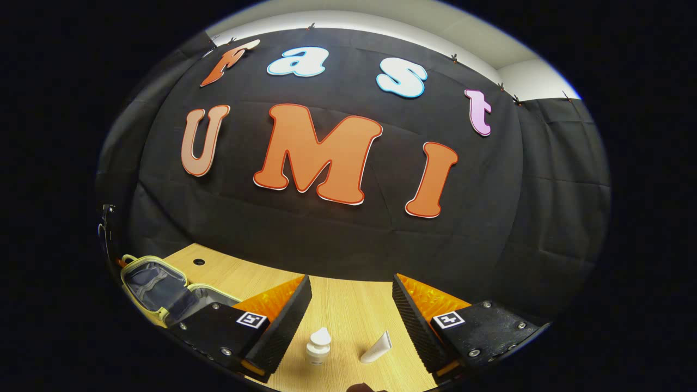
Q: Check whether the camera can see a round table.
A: no
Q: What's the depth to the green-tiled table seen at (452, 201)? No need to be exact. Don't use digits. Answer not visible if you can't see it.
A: not visible
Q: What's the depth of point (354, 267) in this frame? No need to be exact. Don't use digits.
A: twenty-four inches
